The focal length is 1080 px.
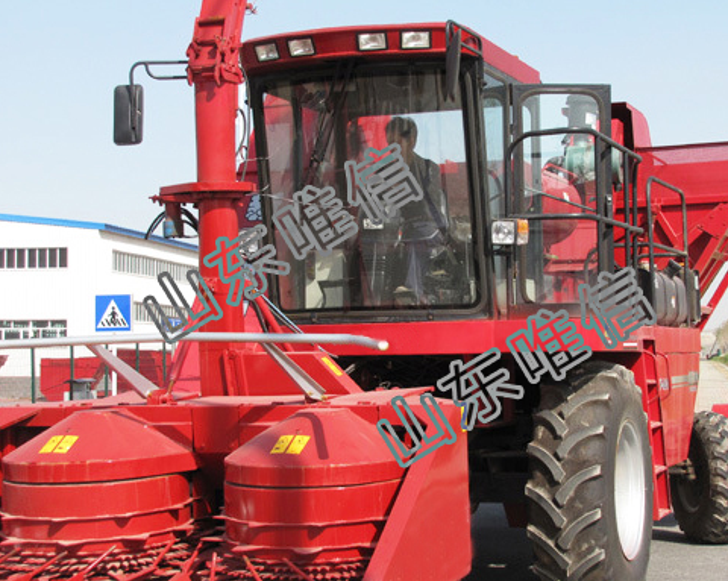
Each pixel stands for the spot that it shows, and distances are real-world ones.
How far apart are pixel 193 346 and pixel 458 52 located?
2.92 meters

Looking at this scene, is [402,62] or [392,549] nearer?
[392,549]

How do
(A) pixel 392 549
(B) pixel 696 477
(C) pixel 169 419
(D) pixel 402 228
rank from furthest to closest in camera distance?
(B) pixel 696 477 → (D) pixel 402 228 → (C) pixel 169 419 → (A) pixel 392 549

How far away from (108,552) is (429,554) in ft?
4.73

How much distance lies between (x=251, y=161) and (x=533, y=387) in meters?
2.28

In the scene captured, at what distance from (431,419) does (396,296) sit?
1564 mm

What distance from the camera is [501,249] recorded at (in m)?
6.41

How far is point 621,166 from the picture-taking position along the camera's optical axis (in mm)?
7400

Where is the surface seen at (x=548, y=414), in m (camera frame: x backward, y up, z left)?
(-5.76, -0.67, -0.99)

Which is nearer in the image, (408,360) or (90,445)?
(90,445)

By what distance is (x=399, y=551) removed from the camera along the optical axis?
444 centimetres

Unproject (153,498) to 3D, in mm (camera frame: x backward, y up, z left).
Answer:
(-5053, -966, 976)

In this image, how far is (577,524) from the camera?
18.0 ft

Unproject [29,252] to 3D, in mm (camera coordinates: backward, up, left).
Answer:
(-48822, 1708, 15013)

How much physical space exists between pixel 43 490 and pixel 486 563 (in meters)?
3.90

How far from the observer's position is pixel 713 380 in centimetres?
5044

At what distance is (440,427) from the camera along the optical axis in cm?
504

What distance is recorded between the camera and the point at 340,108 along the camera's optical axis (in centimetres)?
656

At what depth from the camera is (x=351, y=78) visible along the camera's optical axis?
6492 mm

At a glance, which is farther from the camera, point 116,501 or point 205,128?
point 205,128

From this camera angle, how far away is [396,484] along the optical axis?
480cm

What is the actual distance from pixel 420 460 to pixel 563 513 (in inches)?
42.8

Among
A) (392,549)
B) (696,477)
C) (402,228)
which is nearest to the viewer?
(392,549)
